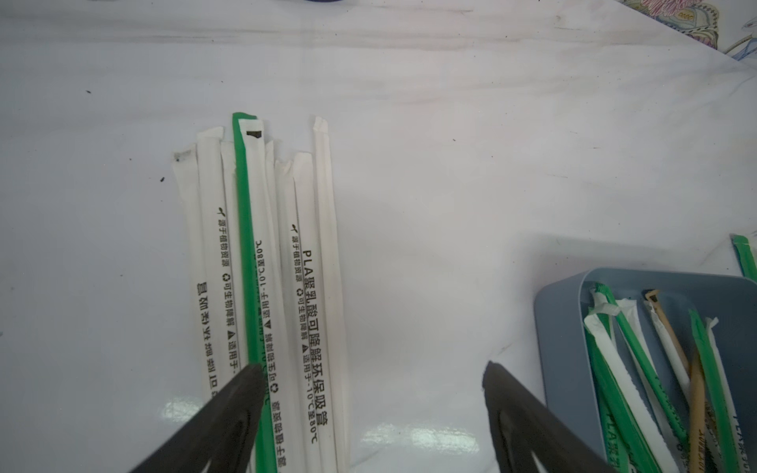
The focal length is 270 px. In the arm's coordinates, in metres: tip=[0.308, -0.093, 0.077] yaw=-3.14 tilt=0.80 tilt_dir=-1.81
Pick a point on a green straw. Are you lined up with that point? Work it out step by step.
Green straw: pixel (256, 349)
Going straight down, the gripper lands at: (349, 358)
Error right in the image ≈ -0.052 m
Error up in the image ≈ 0.006 m
Image right, in the arm's axes = (cos(yaw), sin(yaw)) = (cos(-3.14), sin(-3.14)) = (-1.000, -0.002)
Image up, in the arm's axes = (-sin(yaw), cos(yaw)) = (0.002, -1.000)
Move = error right * image right + error up * image up = -0.052 * (-1.000, -0.002) + 0.006 * (0.002, -1.000) = (0.052, -0.006) m
New position = tip + move = (0.308, -0.093) + (0.052, -0.006) = (0.360, -0.099) m
Length of the move = sqrt(0.052^2 + (-0.006)^2) = 0.052 m
Lined up (within 0.02 m)? 0.052 >= 0.02, so no
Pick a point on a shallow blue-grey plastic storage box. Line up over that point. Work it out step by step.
Shallow blue-grey plastic storage box: pixel (564, 296)
Going straight down, the gripper lands at: (349, 358)
Error right in the image ≈ 0.133 m
Error up in the image ≈ 0.033 m
Image right, in the arm's axes = (cos(yaw), sin(yaw)) = (cos(-3.14), sin(-3.14)) = (-1.000, -0.002)
Image up, in the arm's axes = (-sin(yaw), cos(yaw)) = (0.002, -1.000)
Move = error right * image right + error up * image up = 0.133 * (-1.000, -0.002) + 0.033 * (0.002, -1.000) = (-0.133, -0.033) m
New position = tip + move = (0.308, -0.093) + (-0.133, -0.033) = (0.175, -0.126) m
Length of the move = sqrt((-0.133)^2 + (-0.033)^2) = 0.137 m
Lined up before moving (within 0.02 m)? 0.137 >= 0.02, so no
